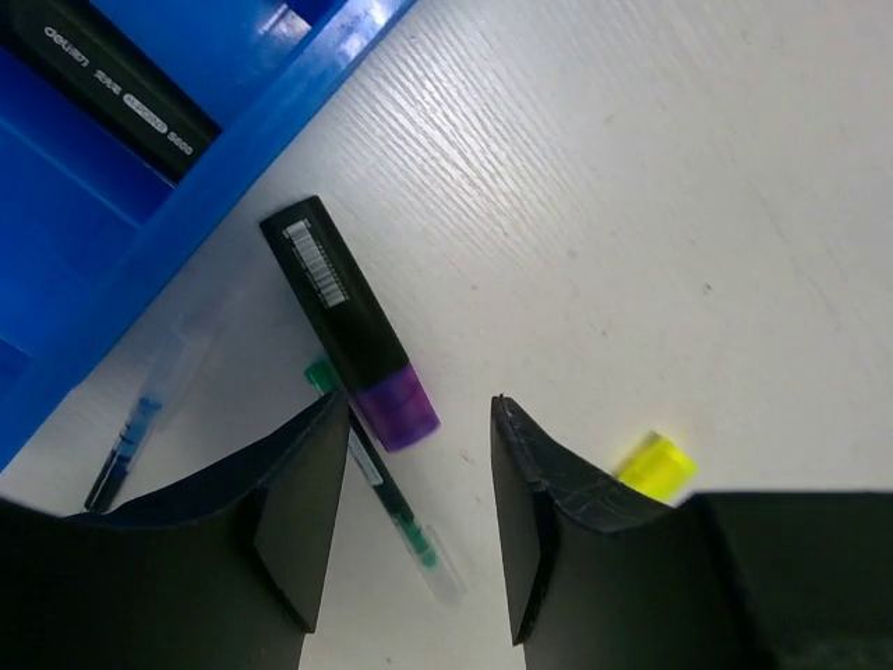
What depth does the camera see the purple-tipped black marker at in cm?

~21.1 centimetres

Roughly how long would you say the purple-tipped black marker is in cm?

~10.4 centimetres

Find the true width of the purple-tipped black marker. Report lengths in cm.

~2.5 centimetres

